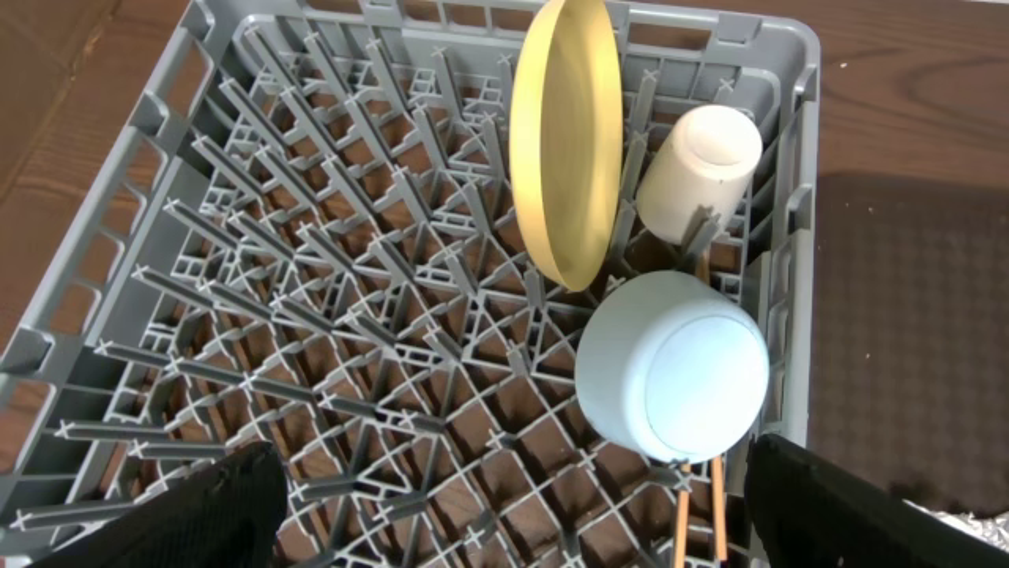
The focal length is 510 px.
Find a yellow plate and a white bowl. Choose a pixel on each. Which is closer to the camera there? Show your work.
Yellow plate: pixel (565, 144), depth ≈ 35.6 cm
White bowl: pixel (670, 362), depth ≈ 27.8 cm
Compare the depths: 27.8 < 35.6
Closer to the camera: white bowl
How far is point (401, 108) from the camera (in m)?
0.465
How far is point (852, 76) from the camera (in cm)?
45.6
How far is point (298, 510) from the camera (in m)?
0.363
